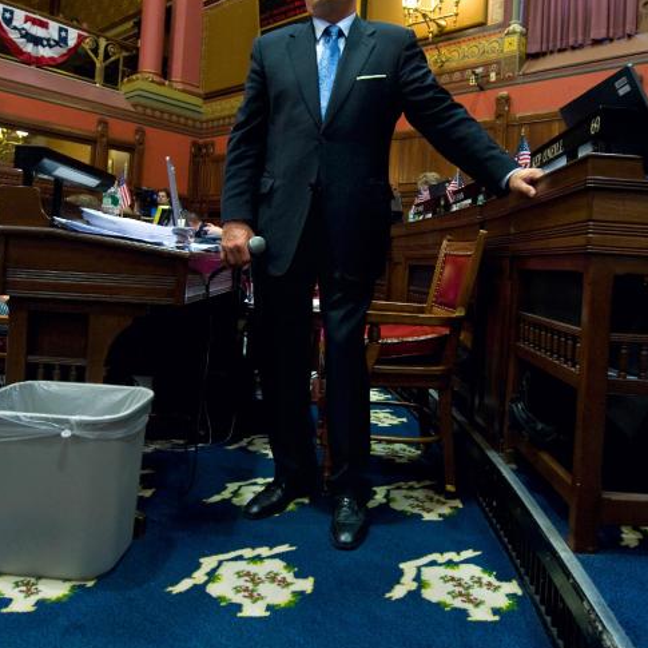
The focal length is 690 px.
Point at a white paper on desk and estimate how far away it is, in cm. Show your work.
Position in the image: (119, 227)
Endpoints: (55, 218), (173, 237)
Size in the image = sqrt((173 - 55)^2 + (237 - 218)^2) = 120 px
Physical size ≈ 31.2 cm
Distance = focal length * physical size / size in the image = 690 * 31.2 / 120 = 179.4 cm
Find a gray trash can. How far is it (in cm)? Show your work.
Position in the image: (59, 476)
Endpoints: (42, 576), (74, 384)
Size in the image = sqrt((74 - 42)^2 + (576 - 384)^2) = 195 px
Physical size ≈ 42.4 cm
Distance = focal length * physical size / size in the image = 690 * 42.4 / 195 = 150.0 cm
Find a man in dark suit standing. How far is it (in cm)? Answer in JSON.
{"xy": [329, 211], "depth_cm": 177.5}
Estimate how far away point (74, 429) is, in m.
1.45
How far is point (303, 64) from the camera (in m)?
1.85
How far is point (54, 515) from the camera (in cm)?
149.1
